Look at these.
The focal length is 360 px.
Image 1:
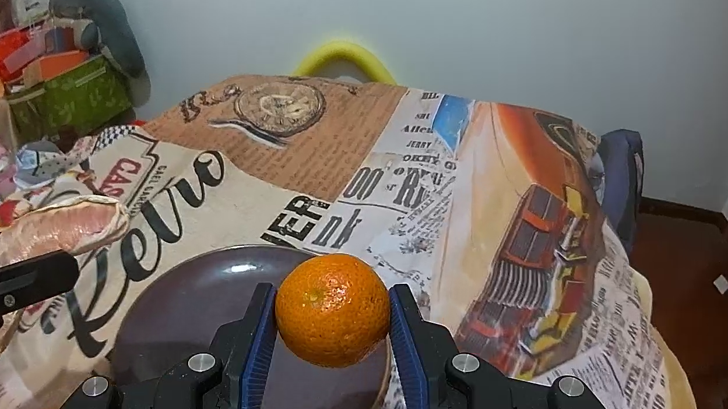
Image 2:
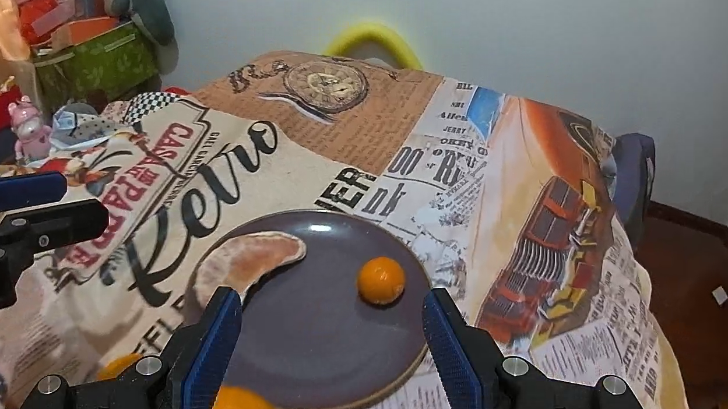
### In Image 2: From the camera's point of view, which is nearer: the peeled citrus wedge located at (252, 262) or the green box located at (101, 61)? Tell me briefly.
Should be the peeled citrus wedge.

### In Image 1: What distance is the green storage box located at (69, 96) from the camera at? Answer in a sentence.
It's 109.9 cm away.

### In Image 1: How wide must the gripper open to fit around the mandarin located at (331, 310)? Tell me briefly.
About 3.6 cm across.

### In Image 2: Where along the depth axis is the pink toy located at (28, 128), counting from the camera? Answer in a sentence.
It's roughly 67.1 cm from the lens.

